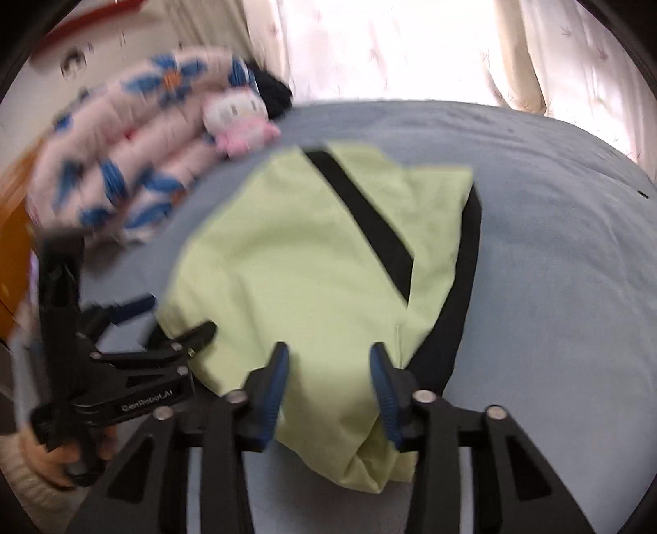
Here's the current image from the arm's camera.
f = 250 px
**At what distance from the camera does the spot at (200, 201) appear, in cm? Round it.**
Estimated at 44 cm.

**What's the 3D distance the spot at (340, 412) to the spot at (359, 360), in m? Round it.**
roughly 0.03 m

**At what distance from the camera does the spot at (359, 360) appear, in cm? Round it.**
About 14 cm.

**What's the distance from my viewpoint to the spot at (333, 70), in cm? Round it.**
It's about 69 cm away.

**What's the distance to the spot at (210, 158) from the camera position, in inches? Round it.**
Looks like 21 in.

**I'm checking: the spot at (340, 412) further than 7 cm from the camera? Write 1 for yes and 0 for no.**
1

